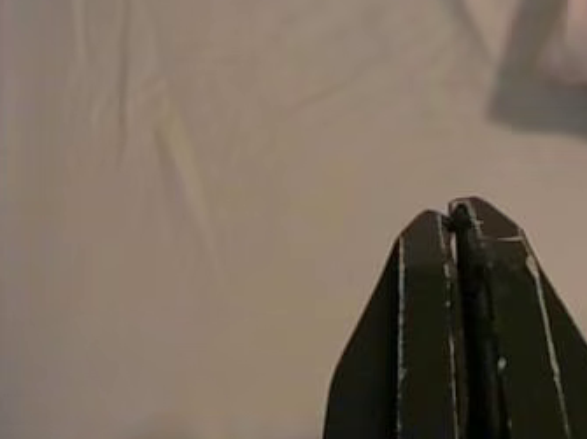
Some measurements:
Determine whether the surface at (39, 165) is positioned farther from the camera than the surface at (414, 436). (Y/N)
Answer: Y.
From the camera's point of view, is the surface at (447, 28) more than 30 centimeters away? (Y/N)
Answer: Y.
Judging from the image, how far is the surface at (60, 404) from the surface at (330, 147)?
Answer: Approximately 23.6 centimeters.
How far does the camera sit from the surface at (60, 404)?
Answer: Somewhere near 48.4 centimeters.
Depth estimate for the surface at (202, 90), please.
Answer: 55.0 centimeters.
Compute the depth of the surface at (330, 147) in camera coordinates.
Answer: Roughly 49.3 centimeters.
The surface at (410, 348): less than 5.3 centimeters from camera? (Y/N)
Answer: N.
